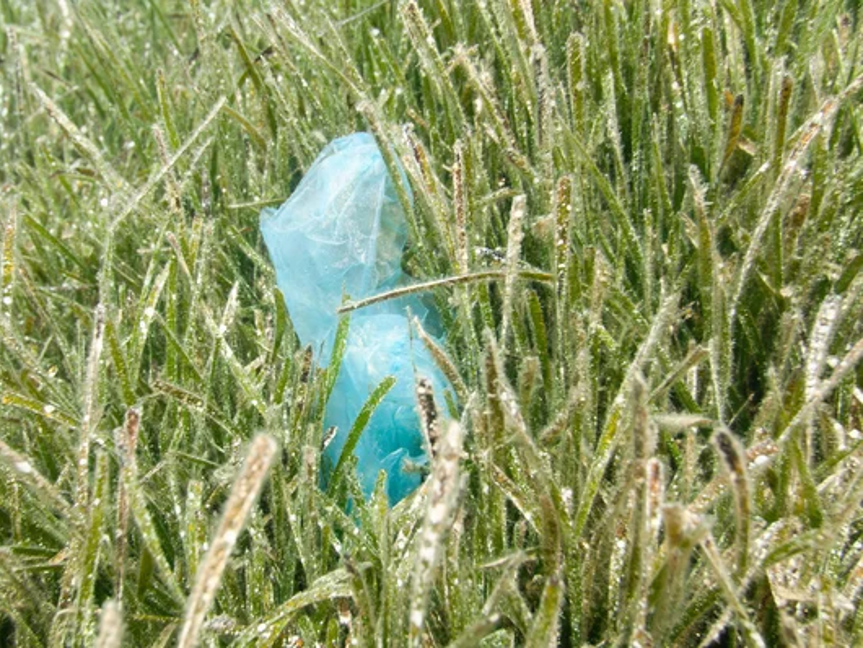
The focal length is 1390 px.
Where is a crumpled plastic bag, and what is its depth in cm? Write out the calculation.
Position in the image: (380, 336)
Opposite edges: (324, 150), (396, 499)
Size in pixels = sqrt((396 - 324)^2 + (499 - 150)^2) = 356 px
Physical size ≈ 18.0 cm
Distance from the camera = focal length * physical size / size in pixels = 1390 * 18.0 / 356 = 70.3 cm
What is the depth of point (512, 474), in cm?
59.3
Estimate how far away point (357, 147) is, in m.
0.724
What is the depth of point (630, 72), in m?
0.711
